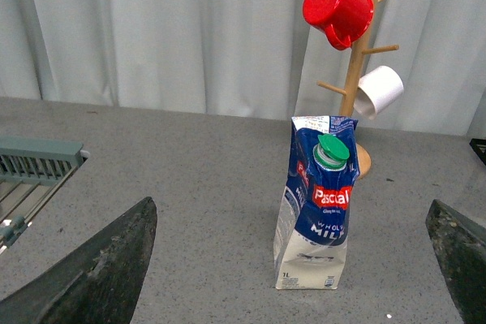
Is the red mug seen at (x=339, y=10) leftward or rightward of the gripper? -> right
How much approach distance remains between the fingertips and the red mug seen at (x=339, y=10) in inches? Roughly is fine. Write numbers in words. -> fourteen inches
